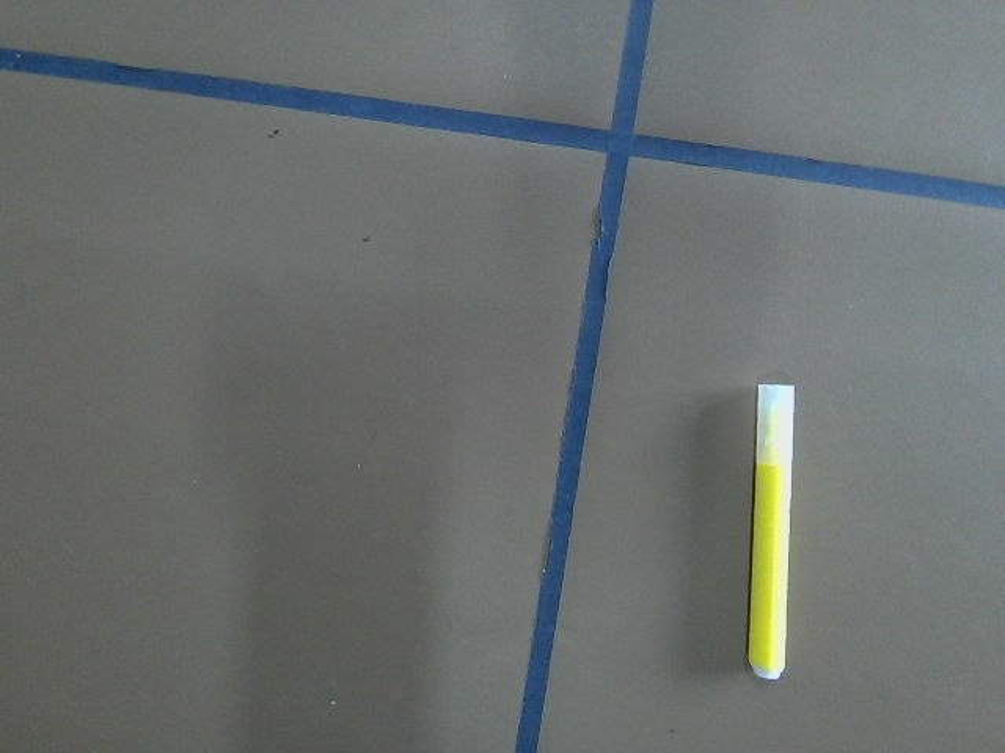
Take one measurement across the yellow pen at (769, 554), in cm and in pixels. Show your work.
True span ≈ 13.5 cm
Opposite edges: (765, 678), (776, 385)
Span in pixels = √((776 − 765)² + (678 − 385)²) = 293 px
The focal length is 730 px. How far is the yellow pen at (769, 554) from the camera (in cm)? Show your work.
Distance from the camera = focal length × true span ÷ span in pixels = 730 × 13.5 ÷ 293 = 33.6 cm
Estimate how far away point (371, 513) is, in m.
0.342
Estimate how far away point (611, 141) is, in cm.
33.5
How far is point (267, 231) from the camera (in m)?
0.340
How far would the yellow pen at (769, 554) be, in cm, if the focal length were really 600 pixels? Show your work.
Distance from the camera = focal length × true span ÷ span in pixels = 600 × 13.5 ÷ 293 = 27.6 cm
